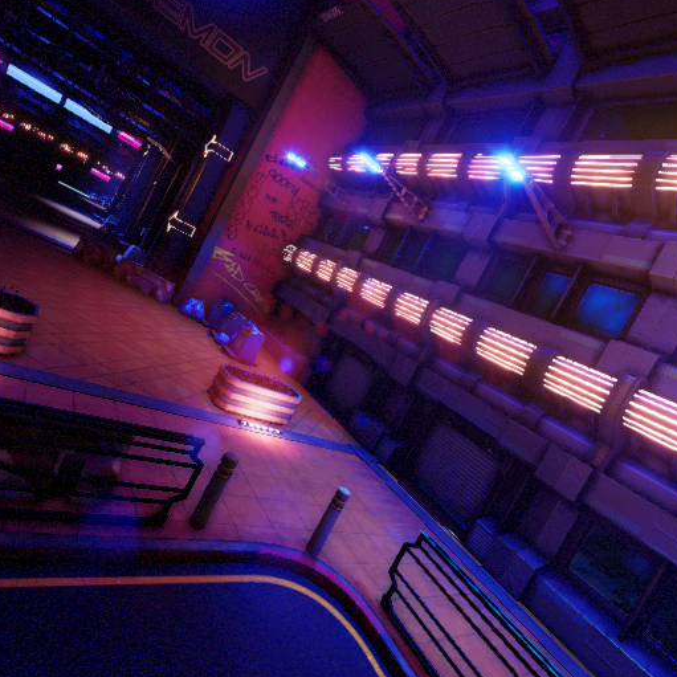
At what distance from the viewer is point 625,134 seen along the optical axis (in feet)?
35.1

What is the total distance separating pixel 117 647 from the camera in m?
4.04

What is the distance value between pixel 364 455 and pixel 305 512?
468 cm

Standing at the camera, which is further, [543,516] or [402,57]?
[402,57]

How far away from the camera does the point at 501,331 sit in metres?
10.3

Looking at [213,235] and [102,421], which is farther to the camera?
[213,235]

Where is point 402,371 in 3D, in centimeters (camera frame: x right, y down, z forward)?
(185, 94, 1251)

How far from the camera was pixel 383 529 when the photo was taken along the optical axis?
8.54m

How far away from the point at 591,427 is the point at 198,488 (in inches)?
297

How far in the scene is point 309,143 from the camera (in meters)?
18.4

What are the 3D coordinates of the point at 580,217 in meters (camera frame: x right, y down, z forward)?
(6.09, -3.05, 10.60)

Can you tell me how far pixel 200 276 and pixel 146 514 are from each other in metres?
13.9

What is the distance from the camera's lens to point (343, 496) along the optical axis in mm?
6463

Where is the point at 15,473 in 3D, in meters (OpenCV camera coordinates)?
(-3.29, 1.37, 4.34)

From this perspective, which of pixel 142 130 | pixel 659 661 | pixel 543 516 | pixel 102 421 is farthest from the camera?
pixel 142 130

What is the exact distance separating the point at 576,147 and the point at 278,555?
11592 millimetres

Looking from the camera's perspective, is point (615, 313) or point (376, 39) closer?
point (615, 313)

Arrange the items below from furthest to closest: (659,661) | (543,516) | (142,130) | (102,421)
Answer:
(142,130) → (543,516) → (659,661) → (102,421)

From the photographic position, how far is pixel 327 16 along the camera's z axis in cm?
1517

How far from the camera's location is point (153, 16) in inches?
604

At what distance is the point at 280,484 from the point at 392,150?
1384cm

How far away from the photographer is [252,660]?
15.2 feet

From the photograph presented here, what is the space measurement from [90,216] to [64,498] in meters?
33.4
